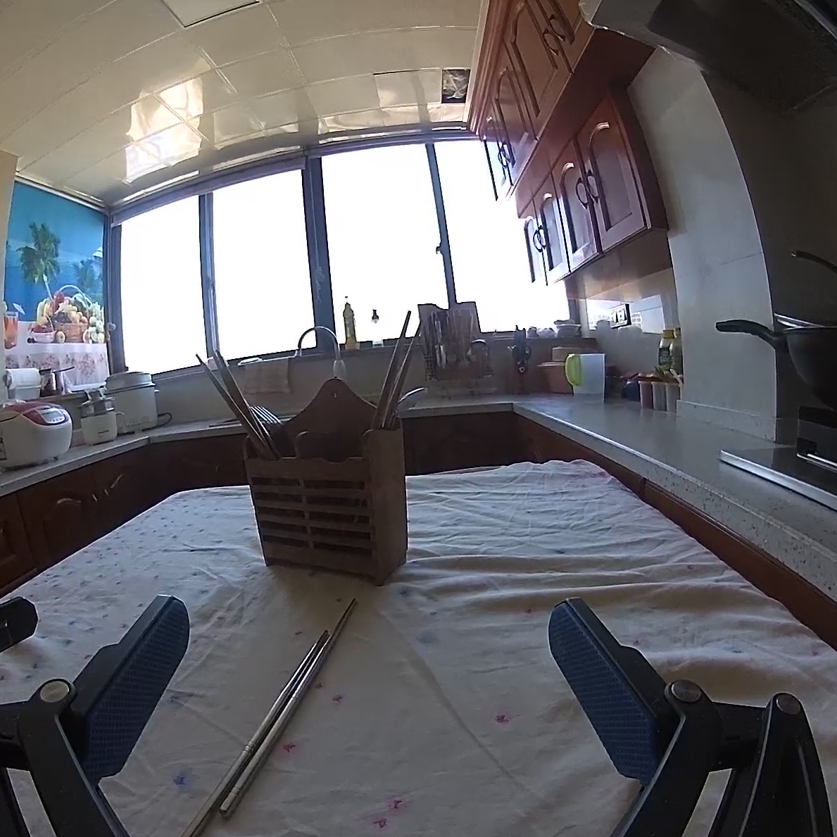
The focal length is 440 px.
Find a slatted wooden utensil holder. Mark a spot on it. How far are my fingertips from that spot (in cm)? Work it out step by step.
Where the fingertips would meet: pixel (369, 593), depth ~ 12.9 cm
Slatted wooden utensil holder: pixel (339, 512), depth ~ 38.3 cm
Forward = object depth - fingertip depth = 38.3 - 12.9 = 25.4 cm
Right of the fingertips ~ -2.4 cm
Down from the fingertips ~ -0.2 cm
Straight-line distance = sqrt(forward**2 + right**2 + down**2) = sqrt(25.4**2 + (-2.4)**2 + (-0.2)**2) = 25.5 cm
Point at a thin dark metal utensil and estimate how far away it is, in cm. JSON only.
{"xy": [210, 808], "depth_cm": 14.9}
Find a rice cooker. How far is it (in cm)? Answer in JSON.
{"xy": [26, 433], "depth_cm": 107.0}
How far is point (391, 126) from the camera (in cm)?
176.1
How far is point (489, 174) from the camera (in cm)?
169.9
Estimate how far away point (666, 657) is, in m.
0.208
